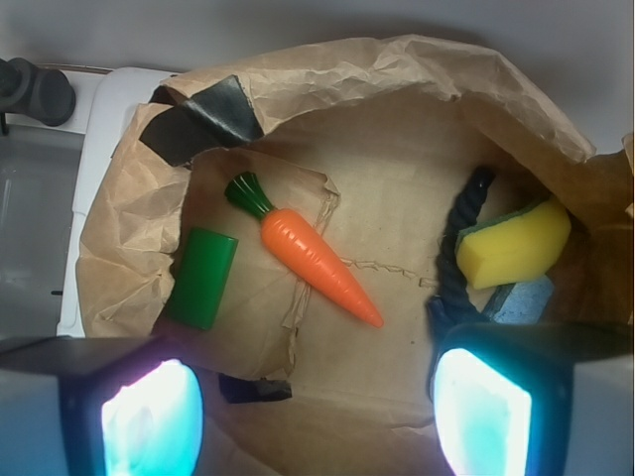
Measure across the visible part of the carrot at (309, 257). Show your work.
Real span ≈ 13.0 cm
Opposite edges: (232, 180), (378, 327)
Apparent span = sqrt((378 - 232)^2 + (327 - 180)^2) = 207 px
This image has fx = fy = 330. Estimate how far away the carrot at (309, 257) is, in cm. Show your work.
Distance from the camera = focal length * real span / apparent span = 330 * 13.0 / 207 = 20.7 cm
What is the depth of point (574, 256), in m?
0.181
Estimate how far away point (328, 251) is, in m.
0.202
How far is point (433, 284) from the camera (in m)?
0.225
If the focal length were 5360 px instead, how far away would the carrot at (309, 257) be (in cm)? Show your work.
Distance from the camera = focal length * real span / apparent span = 5360 * 13.0 / 207 = 336.6 cm
